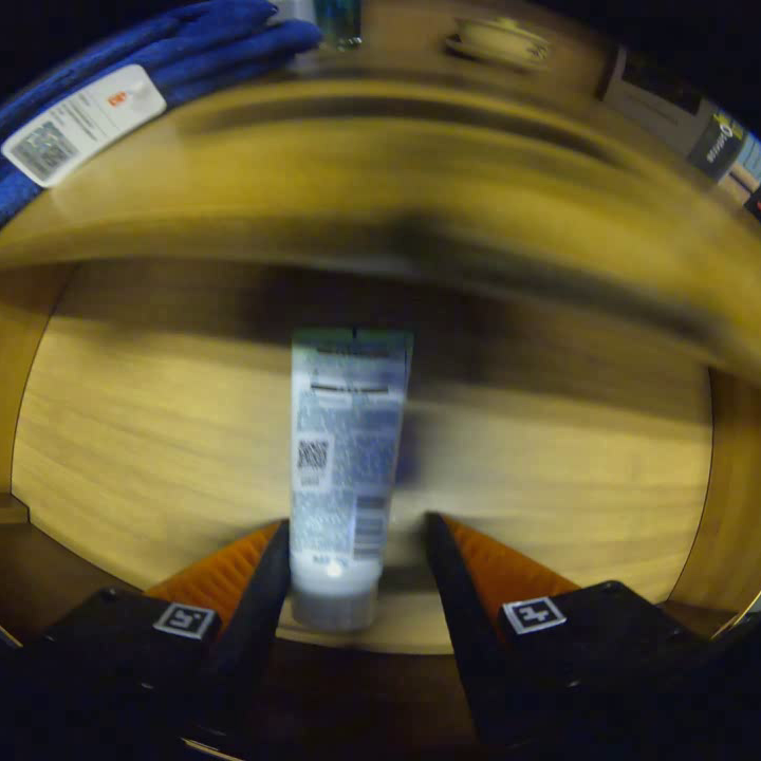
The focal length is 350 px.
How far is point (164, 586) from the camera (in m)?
0.081
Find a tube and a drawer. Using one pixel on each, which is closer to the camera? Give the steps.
Tube: pixel (345, 465), depth ≈ 11.9 cm
Drawer: pixel (121, 444), depth ≈ 14.9 cm
Compare the depths: 11.9 < 14.9
Closer to the camera: tube
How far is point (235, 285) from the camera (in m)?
0.152
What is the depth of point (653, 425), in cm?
13.8
